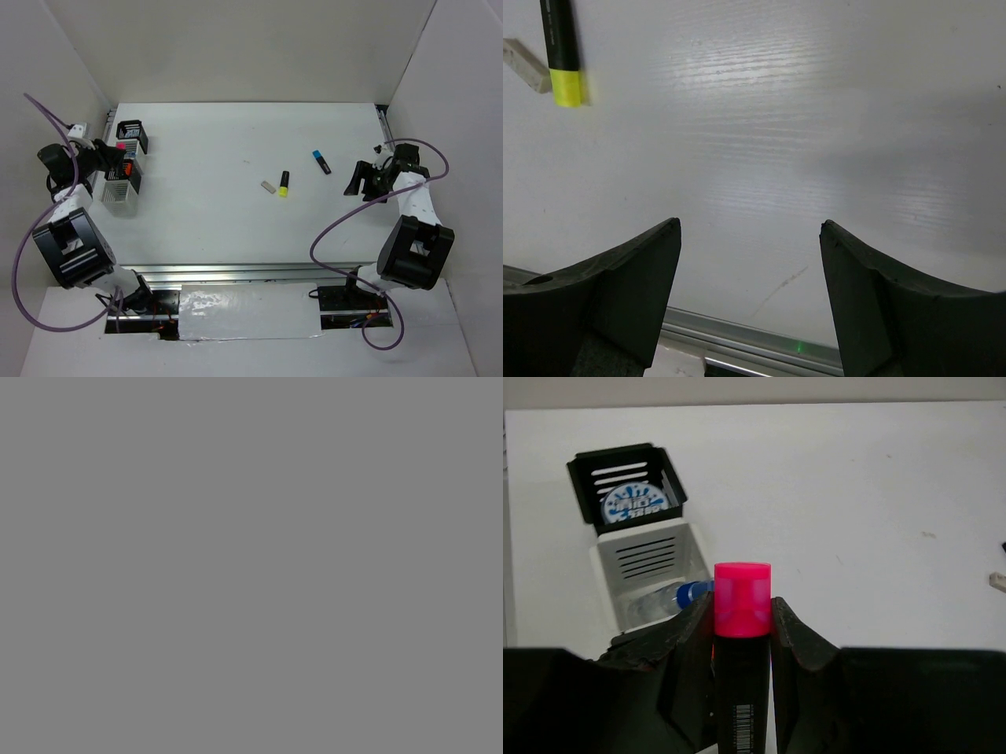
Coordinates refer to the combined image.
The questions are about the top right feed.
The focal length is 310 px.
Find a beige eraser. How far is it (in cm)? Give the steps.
Location: (525, 64)
Opposite edges: (518, 74), (534, 55)
Span in pixels = sqrt((534 - 518)**2 + (74 - 55)**2) = 25 px
Real span ~ 2.3 cm
Depth = focal length * real span / span in pixels = 310 * 2.3 / 25 = 28.5 cm
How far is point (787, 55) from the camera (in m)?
0.204
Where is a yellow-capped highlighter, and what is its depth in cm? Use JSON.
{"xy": [561, 48], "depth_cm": 25.7}
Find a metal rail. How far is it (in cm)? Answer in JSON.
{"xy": [754, 334], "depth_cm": 32.3}
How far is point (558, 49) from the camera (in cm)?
25.7
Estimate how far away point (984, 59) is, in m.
0.166
